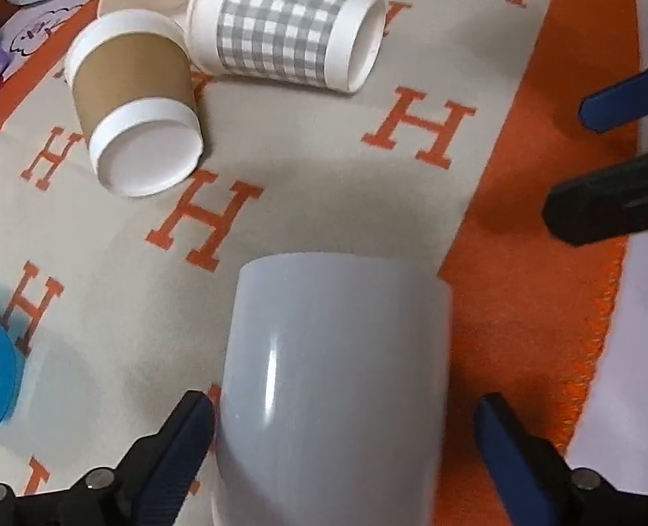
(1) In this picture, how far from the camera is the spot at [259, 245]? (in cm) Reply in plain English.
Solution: Its depth is about 17.5 cm.
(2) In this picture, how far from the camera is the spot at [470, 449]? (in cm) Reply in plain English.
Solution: Its depth is about 13.0 cm.
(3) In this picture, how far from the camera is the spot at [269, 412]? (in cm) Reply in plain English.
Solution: Its depth is about 9.3 cm.
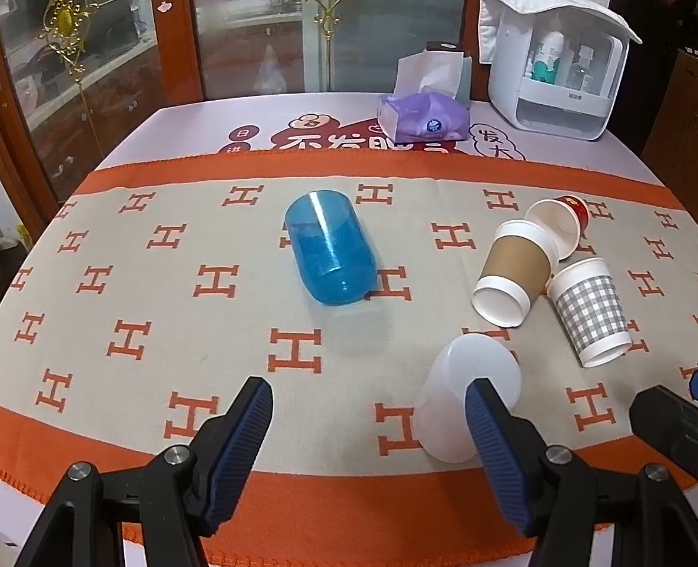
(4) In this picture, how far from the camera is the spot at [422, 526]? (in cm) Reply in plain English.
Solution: Its depth is about 21.0 cm.
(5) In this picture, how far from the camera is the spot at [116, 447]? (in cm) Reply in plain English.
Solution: Its depth is about 23.9 cm.
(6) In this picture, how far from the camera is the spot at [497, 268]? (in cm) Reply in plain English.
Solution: Its depth is about 30.0 cm.
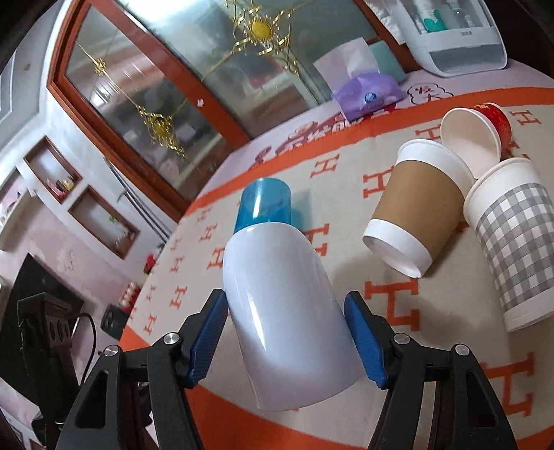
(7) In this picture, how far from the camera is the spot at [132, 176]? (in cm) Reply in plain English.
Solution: Its depth is about 112.8 cm.
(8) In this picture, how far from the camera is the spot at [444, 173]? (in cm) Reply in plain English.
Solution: Its depth is about 11.3 cm.
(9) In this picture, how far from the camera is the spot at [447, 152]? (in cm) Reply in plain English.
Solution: Its depth is about 11.2 cm.
